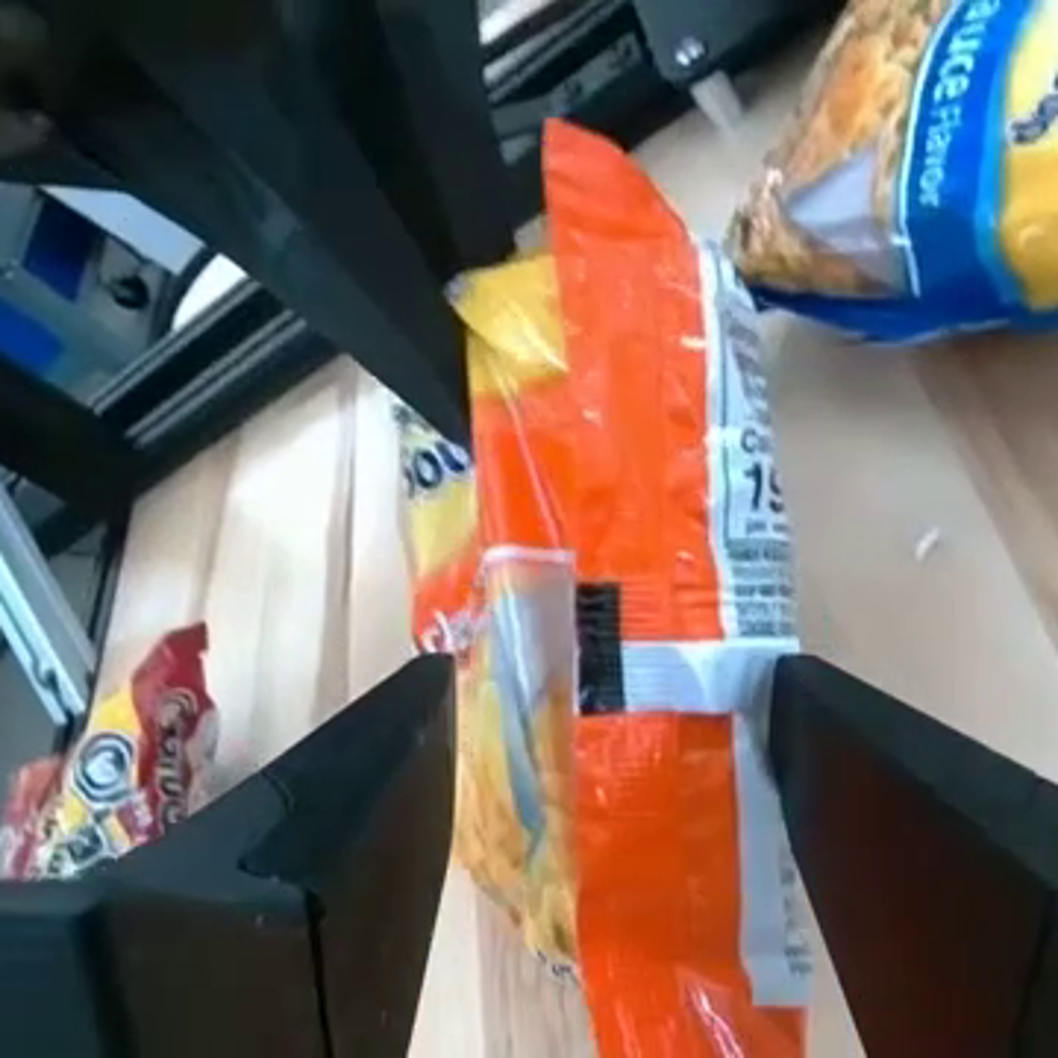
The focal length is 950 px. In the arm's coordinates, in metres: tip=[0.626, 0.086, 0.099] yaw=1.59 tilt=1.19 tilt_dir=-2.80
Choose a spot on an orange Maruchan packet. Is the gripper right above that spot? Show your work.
Orange Maruchan packet: pixel (645, 430)
Where the gripper would land: (626, 695)
Offset right in the image: about 0.013 m
Offset up in the image: about 0.024 m
Image right, in the arm's axes = (cos(yaw), sin(yaw)) = (cos(1.59), sin(1.59)) = (-0.019, 1.000)
Image up, in the arm's axes = (-sin(yaw), cos(yaw)) = (-1.000, -0.019)
Move = offset right * image right + offset up * image up = 0.013 * (-0.019, 1.000) + 0.024 * (-1.000, -0.019) = (-0.024, 0.013) m
Goal = tip + move = (0.626, 0.086) + (-0.024, 0.013) = (0.602, 0.099) m
Length of the move = sqrt((-0.024)^2 + 0.013^2) = 0.027 m
Lined up (within 0.02 m)? 0.027 >= 0.02, so no
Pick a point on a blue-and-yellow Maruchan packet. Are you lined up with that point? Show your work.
Blue-and-yellow Maruchan packet: pixel (977, 201)
Where the gripper would land: (626, 695)
Offset right in the image: about 0.058 m
Offset up in the image: about 0.104 m
Image right, in the arm's axes = (cos(yaw), sin(yaw)) = (cos(1.59), sin(1.59)) = (-0.019, 1.000)
Image up, in the arm's axes = (-sin(yaw), cos(yaw)) = (-1.000, -0.019)
Move = offset right * image right + offset up * image up = 0.058 * (-0.019, 1.000) + 0.104 * (-1.000, -0.019) = (-0.105, 0.056) m
Goal = tip + move = (0.626, 0.086) + (-0.105, 0.056) = (0.521, 0.142) m
Length of the move = sqrt((-0.105)^2 + 0.056^2) = 0.119 m
Lined up (within 0.02 m)? 0.119 >= 0.02, so no
